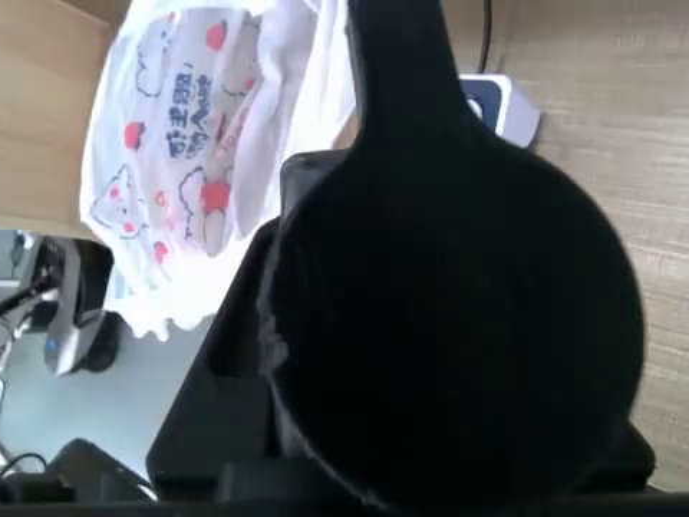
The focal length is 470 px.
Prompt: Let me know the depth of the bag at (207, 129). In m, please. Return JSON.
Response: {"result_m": 0.517}

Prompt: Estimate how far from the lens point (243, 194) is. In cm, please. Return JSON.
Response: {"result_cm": 49.1}

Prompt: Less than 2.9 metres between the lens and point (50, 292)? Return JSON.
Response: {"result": true}

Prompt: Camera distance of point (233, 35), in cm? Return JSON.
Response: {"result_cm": 49.1}

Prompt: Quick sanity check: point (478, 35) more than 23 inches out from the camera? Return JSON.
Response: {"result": false}

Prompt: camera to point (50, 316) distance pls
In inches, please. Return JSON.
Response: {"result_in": 72.4}

